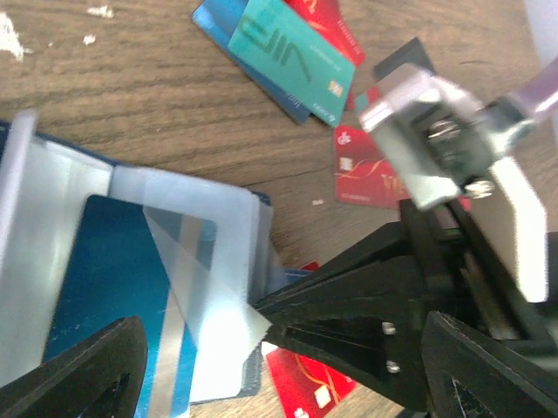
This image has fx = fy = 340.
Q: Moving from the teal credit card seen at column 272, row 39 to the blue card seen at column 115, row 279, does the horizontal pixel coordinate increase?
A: no
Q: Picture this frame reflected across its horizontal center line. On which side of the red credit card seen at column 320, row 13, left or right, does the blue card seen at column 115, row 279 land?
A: left
